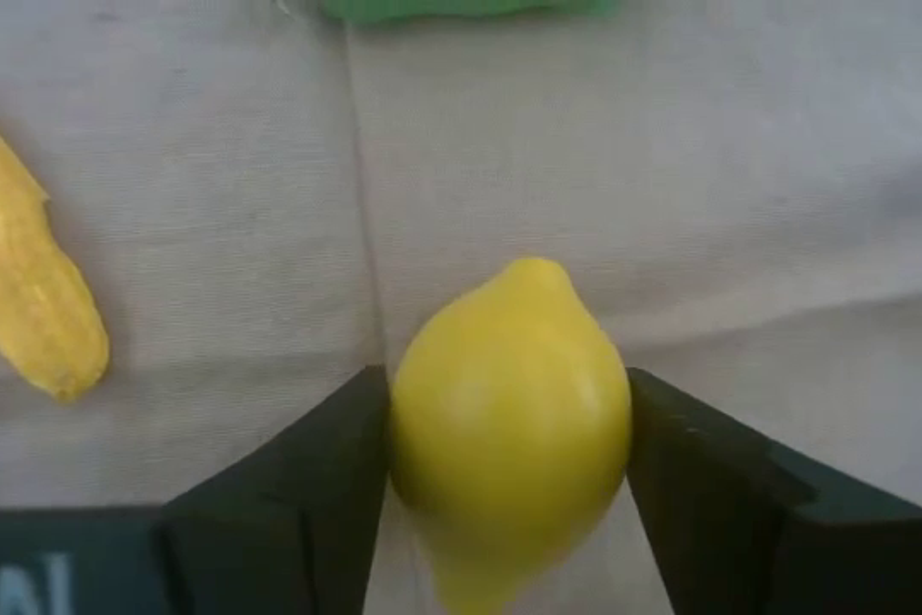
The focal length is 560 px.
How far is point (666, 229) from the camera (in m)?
0.13
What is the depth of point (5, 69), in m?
0.11
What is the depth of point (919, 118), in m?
0.14
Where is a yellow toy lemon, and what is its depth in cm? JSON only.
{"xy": [513, 398], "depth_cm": 8.3}
